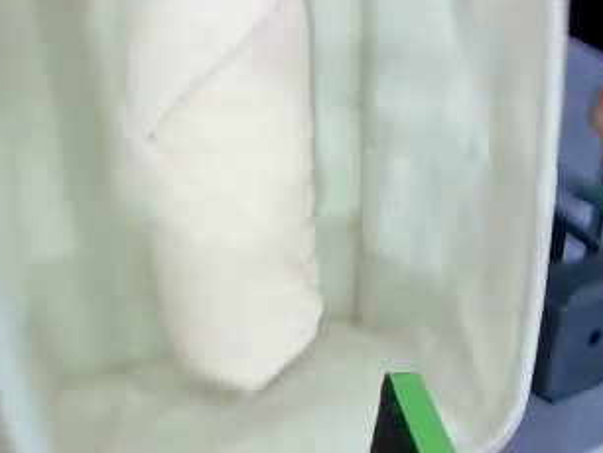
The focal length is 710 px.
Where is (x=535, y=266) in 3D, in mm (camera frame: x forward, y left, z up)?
(297, -100, -17)

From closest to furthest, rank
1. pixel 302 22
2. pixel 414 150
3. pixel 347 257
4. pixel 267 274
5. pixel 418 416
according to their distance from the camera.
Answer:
1. pixel 418 416
2. pixel 302 22
3. pixel 267 274
4. pixel 414 150
5. pixel 347 257

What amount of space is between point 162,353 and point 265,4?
0.660ft

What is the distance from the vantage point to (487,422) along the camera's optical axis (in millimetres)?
332

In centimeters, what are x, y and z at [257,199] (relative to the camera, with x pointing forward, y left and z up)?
(29.5, 1.8, 1.1)

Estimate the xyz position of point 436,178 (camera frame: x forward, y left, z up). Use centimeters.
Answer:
(34.1, -6.5, 2.3)

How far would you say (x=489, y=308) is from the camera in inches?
12.90

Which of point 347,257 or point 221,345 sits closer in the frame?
point 221,345

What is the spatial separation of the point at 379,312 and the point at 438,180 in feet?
0.296

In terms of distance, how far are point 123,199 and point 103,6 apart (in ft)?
0.304

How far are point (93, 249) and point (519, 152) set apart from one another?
20.1cm

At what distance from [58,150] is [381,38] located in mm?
164

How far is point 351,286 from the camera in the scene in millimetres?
404

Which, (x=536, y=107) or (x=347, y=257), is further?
(x=347, y=257)

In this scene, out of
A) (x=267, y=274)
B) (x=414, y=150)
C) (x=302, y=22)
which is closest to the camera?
(x=302, y=22)

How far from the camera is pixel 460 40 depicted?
30.7 centimetres

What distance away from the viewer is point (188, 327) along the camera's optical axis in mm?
317

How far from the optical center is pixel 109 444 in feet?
1.021

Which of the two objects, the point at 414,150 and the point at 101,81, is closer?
the point at 101,81

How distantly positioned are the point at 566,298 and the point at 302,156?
3.754ft

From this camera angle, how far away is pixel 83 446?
0.304 metres

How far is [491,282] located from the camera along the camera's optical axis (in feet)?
1.057

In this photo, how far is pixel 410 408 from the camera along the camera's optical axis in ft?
0.425
